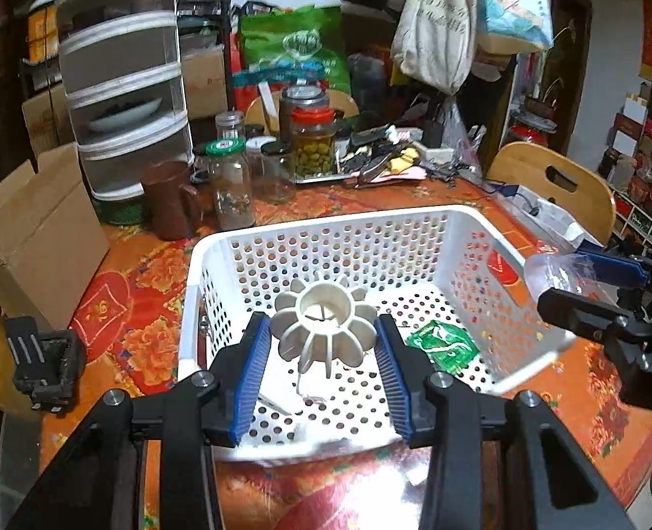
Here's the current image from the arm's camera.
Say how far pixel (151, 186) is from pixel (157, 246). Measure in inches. Roughly 4.1 inches.
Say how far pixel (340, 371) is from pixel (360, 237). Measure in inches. Roughly 5.6 inches.
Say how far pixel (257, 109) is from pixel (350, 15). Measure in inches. Roughly 27.8 inches.
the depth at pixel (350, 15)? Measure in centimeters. The camera is 103.3 centimeters from pixel (350, 15).
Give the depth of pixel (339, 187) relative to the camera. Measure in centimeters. Approximately 61.1 centimeters.
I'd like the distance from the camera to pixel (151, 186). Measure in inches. About 15.9 inches from the camera.
